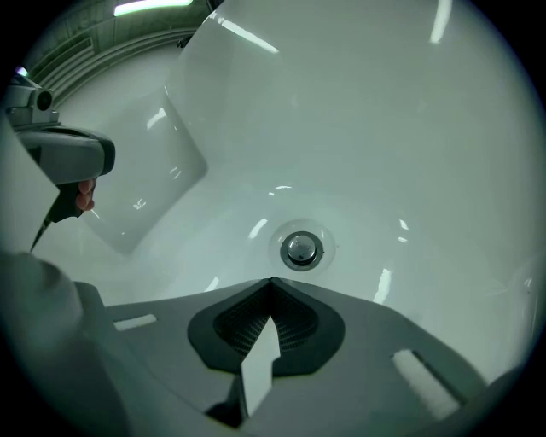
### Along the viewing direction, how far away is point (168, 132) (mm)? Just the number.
409

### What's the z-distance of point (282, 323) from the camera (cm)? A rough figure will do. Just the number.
8

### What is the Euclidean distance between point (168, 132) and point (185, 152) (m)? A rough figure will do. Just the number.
0.13

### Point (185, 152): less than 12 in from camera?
No.

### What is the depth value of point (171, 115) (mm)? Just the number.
389

